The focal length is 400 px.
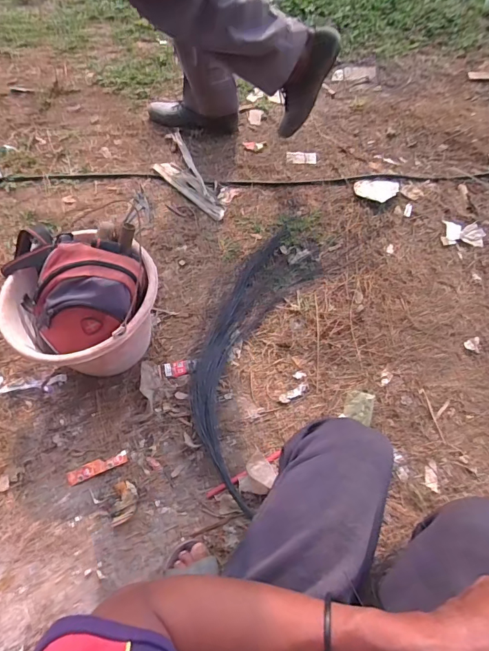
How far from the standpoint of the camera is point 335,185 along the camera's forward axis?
113.0 centimetres

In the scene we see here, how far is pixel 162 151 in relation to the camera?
3.903 ft

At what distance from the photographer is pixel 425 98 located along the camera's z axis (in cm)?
130.4

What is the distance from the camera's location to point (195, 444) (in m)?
0.79

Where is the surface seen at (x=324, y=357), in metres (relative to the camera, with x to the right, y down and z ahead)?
(0.175, 0.070, 0.873)

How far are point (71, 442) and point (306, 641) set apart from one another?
25.97 inches

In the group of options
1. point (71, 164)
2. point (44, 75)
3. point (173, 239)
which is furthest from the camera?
point (44, 75)

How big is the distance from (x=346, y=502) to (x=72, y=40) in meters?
1.65

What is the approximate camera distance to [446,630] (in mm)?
263

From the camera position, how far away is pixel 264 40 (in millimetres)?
845

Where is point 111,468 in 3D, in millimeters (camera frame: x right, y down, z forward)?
(-255, 274, 771)

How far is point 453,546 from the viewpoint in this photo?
15.73 inches

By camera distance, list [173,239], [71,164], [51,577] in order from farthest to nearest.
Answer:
[71,164] > [173,239] > [51,577]

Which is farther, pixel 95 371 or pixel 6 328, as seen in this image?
pixel 95 371

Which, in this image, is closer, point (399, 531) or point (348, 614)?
point (348, 614)

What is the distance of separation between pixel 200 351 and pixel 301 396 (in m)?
0.24

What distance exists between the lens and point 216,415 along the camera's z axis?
81.7 centimetres

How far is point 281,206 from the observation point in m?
1.10

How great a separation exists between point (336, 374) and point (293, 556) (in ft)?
1.45

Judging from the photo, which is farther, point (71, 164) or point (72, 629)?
point (71, 164)

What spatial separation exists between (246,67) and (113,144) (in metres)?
0.49

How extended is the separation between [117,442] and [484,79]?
158.6 centimetres

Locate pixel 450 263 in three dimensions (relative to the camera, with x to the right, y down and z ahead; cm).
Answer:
(50.4, -15.1, 98.7)
